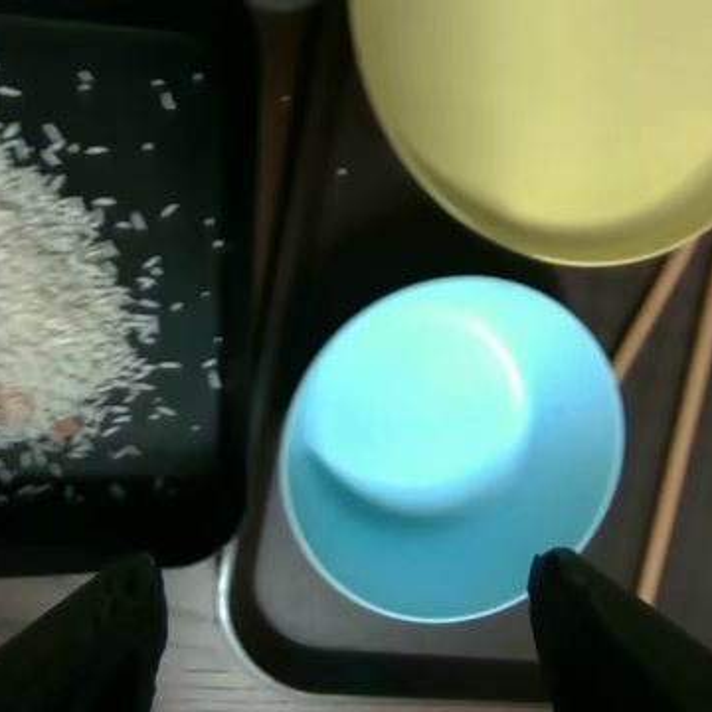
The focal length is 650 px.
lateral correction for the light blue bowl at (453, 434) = right 1.8 inches
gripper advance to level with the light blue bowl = 5.9 inches
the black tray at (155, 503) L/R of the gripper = left
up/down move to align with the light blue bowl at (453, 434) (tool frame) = down 2.8 inches
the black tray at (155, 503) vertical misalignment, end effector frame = down 3.3 inches
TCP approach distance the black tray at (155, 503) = 4.8 inches
